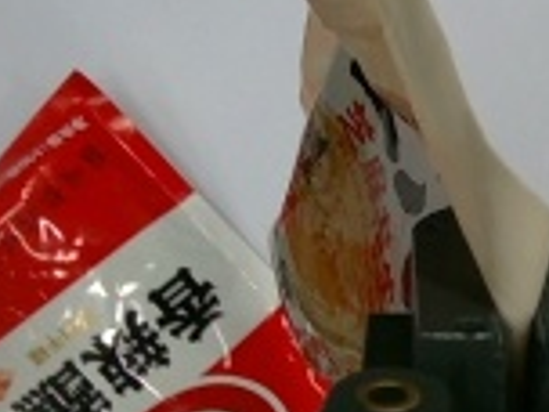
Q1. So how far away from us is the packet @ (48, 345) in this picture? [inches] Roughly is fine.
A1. 12 in.

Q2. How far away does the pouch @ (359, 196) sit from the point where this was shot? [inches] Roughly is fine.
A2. 5 in.

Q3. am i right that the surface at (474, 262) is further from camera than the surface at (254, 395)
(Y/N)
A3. N.

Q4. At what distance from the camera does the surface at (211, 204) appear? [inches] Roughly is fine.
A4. 13 in.

